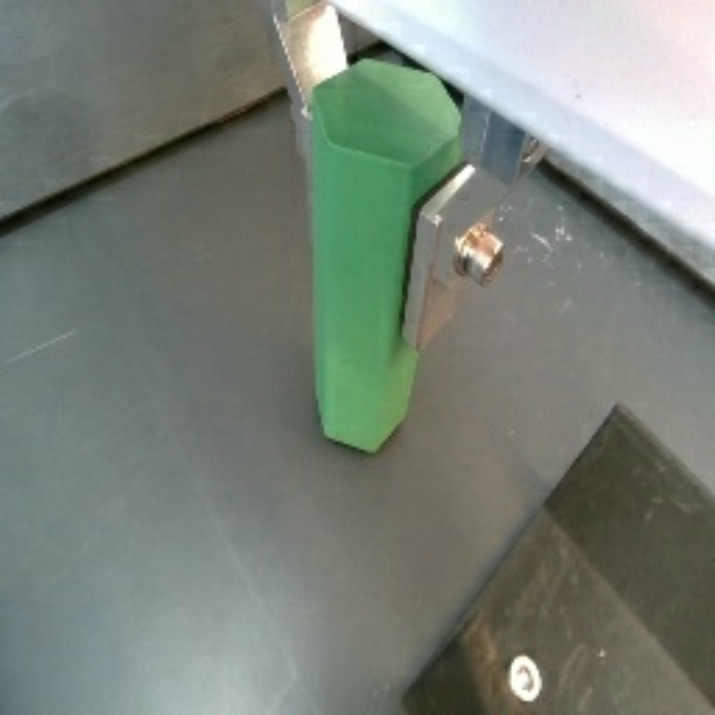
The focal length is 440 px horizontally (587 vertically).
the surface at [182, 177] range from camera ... 25.9 centimeters
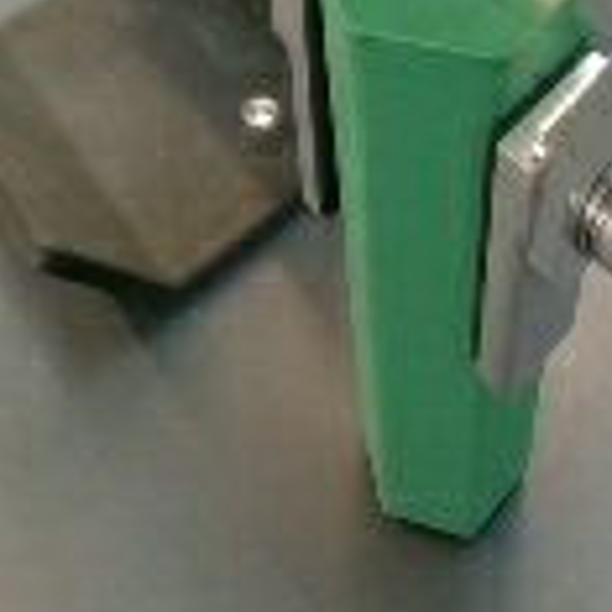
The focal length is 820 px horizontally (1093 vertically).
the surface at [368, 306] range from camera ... 14.8 centimeters
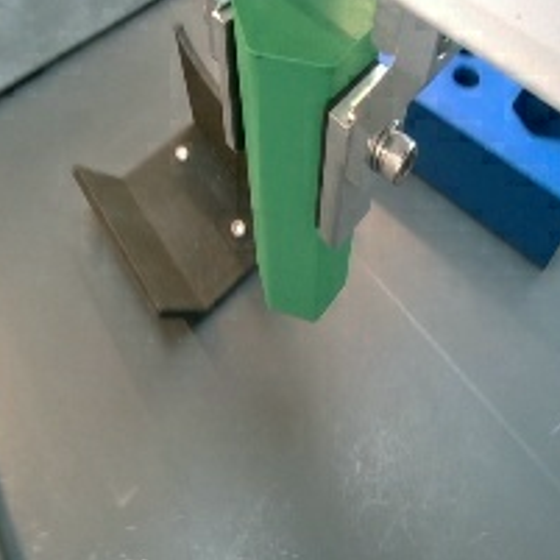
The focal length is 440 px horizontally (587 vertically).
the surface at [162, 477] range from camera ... 25.3 centimeters
